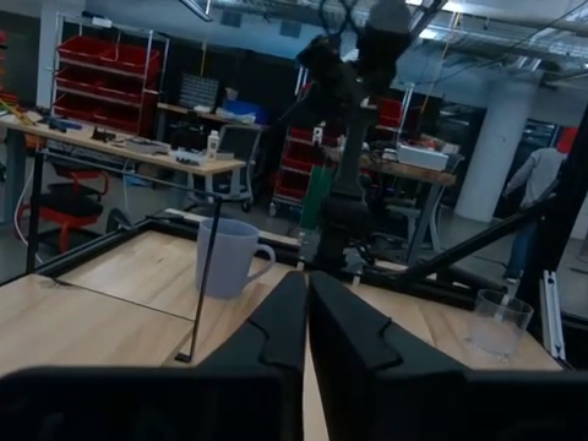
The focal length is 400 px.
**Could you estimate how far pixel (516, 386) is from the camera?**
0.035 m.

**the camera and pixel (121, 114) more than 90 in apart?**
Yes.

